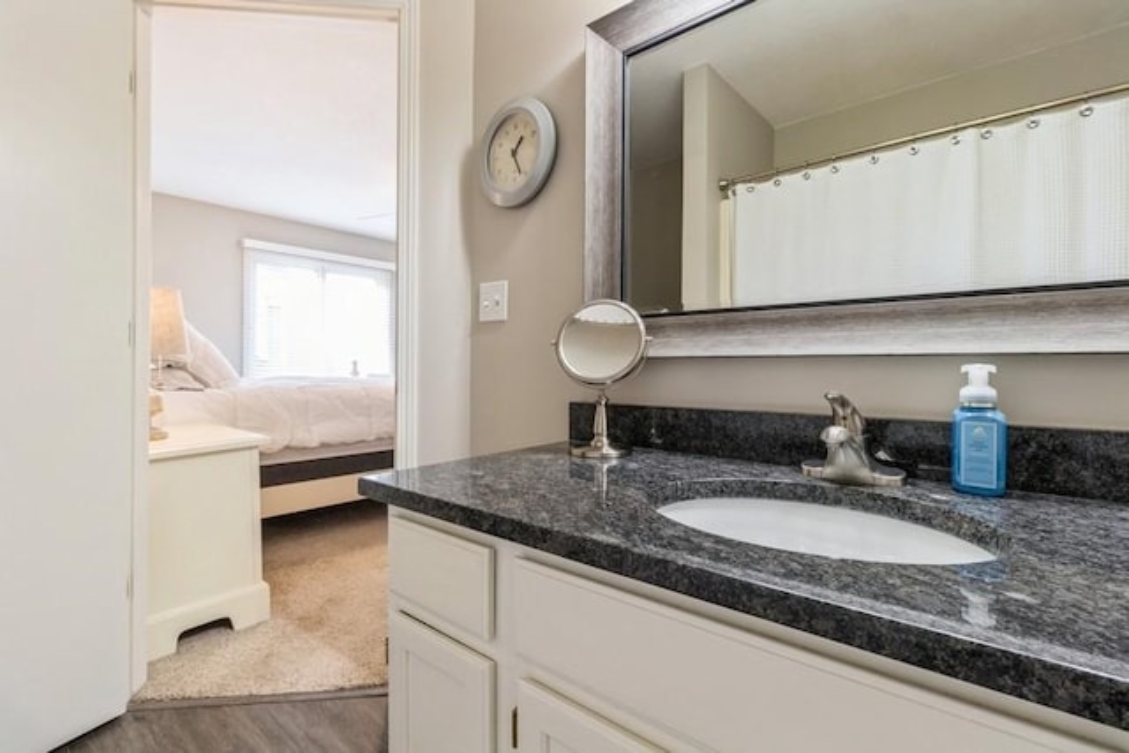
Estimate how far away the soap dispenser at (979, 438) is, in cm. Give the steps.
Edge pixels: (979, 363), (978, 495)
Real span ≈ 18.0 cm
Span in the image = sqrt((979 - 978)^2 + (495 - 363)^2) = 132 px
Focal length ≈ 540 px
Distance from the camera = focal length * real span / span in the image = 540 * 18.0 / 132 = 73.6 cm
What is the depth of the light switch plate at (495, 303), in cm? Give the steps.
Edge pixels: (493, 281), (493, 322)
Real span ≈ 11.3 cm
Span in the image = 322 - 281 = 41 px
Distance from the camera = focal length * real span / span in the image = 540 * 11.3 / 41 = 148.8 cm
